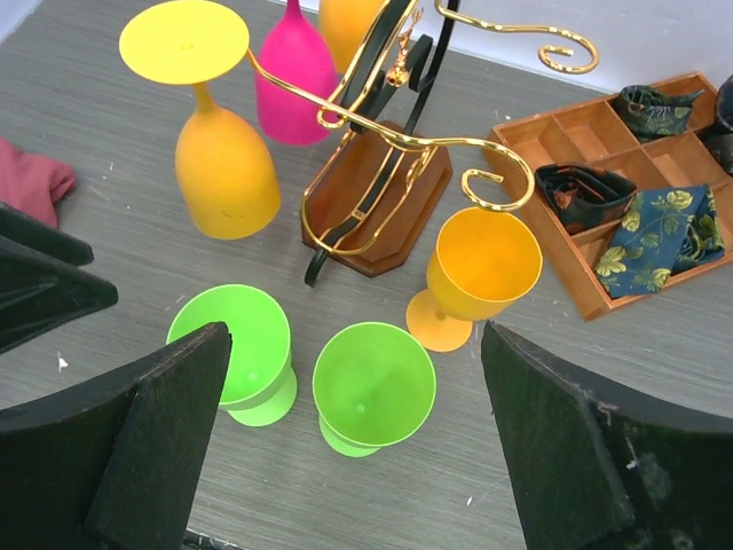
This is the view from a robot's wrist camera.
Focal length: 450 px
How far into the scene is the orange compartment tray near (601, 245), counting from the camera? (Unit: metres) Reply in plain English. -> In this image, the depth of the orange compartment tray near (601, 245) is roughly 0.532 metres.
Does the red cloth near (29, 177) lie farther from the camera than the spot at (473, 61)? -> No.
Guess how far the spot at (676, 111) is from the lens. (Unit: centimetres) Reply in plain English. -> The spot at (676, 111) lies at roughly 55.6 centimetres from the camera.
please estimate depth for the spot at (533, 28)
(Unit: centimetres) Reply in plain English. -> The distance between the lens and the spot at (533, 28) is 31.4 centimetres.
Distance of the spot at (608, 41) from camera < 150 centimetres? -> Yes.
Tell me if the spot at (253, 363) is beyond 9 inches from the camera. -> Yes.
